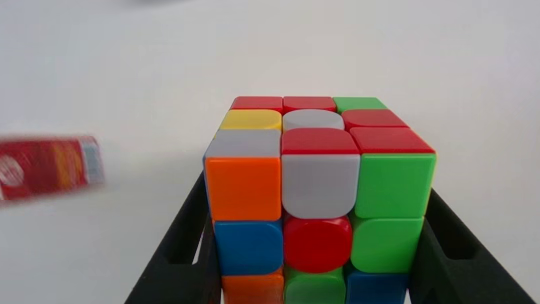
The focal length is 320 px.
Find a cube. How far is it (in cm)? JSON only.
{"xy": [314, 290], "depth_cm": 10.2}
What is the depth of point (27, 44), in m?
0.23
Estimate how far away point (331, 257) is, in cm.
9.6
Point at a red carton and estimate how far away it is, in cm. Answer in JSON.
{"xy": [14, 168], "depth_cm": 16.5}
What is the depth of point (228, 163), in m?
0.08
